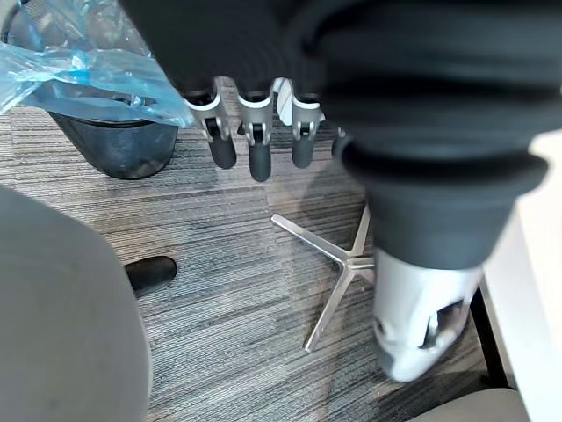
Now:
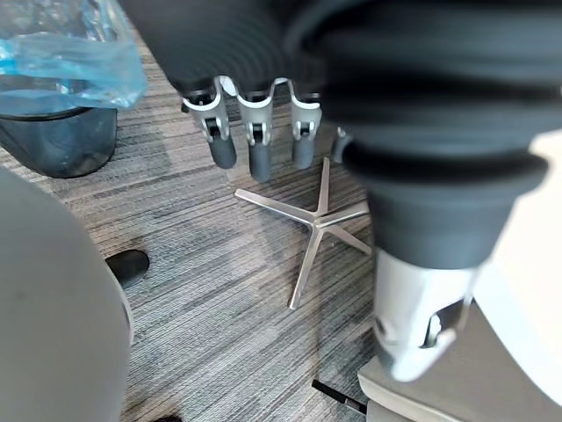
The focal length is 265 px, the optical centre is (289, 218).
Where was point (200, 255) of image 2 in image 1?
[226, 273]
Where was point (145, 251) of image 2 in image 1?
[175, 259]
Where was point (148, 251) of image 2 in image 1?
[178, 260]
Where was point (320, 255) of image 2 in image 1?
[348, 298]
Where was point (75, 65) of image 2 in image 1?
[143, 83]
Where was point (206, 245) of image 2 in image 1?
[233, 265]
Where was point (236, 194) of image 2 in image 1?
[272, 219]
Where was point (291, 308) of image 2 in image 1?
[307, 349]
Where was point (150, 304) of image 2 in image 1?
[168, 314]
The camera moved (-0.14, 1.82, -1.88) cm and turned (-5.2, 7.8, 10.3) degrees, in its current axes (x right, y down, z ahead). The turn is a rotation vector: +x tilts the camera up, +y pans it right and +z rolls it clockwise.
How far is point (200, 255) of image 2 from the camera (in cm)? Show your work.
Same point in image 1: (226, 273)
Lens distortion: small
Corrected for the turn = (226, 273) rotated by (5.2, -7.8, -10.3) degrees = (197, 264)
Parallax in y = 264 - 255 = 9 px, too small to triangulate
Depth by eye ~ 58.9 cm
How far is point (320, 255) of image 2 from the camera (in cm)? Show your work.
Same point in image 1: (348, 298)
Lens distortion: small
Corrected for the turn = (348, 298) rotated by (5.2, -7.8, -10.3) degrees = (321, 263)
Parallax in y = 263 - 255 = 8 px, too small to triangulate
Depth by eye ~ 74.3 cm
